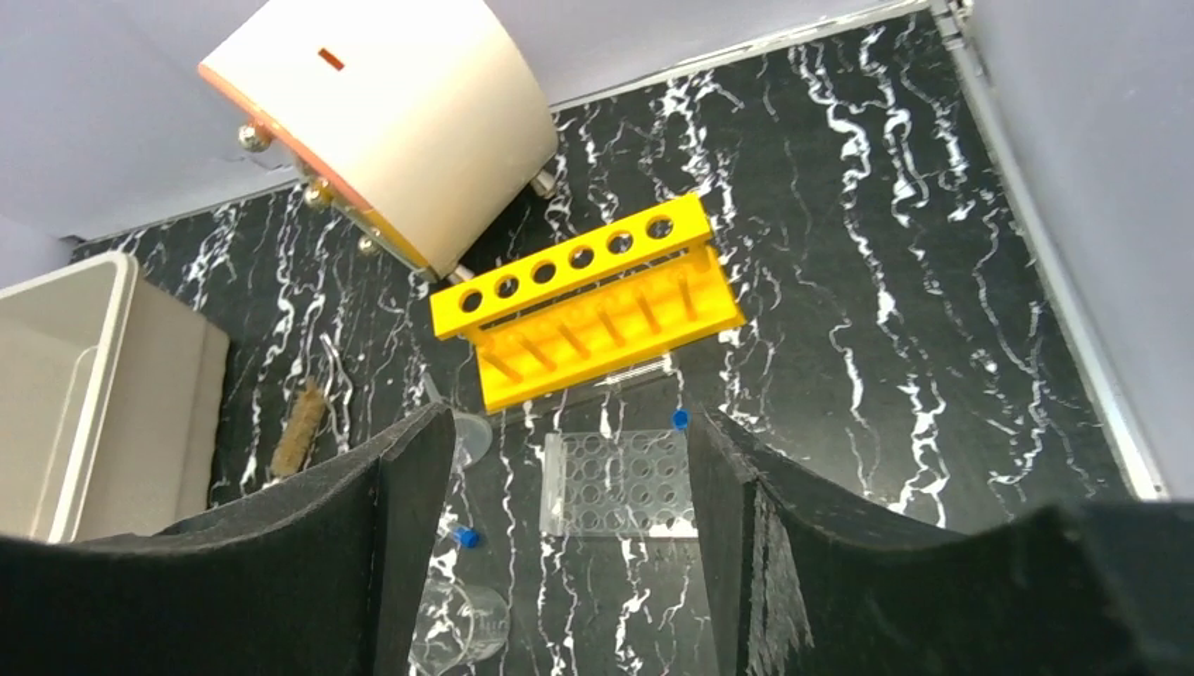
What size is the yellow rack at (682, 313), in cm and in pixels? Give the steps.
Physical size: about 21.5 cm
Edge pixels: (476, 348), (715, 259)
Size in pixels = sqrt((715 - 476)^2 + (348 - 259)^2) = 255 px
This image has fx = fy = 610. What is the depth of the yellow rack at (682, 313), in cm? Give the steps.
Distance from the camera = focal length * physical size / size in pixels = 610 * 21.5 / 255 = 51.4 cm
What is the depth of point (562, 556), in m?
0.479
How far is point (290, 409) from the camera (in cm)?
61.7
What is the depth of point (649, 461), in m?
0.486
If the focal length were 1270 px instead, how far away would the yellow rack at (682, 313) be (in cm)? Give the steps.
Distance from the camera = focal length * physical size / size in pixels = 1270 * 21.5 / 255 = 107.1 cm
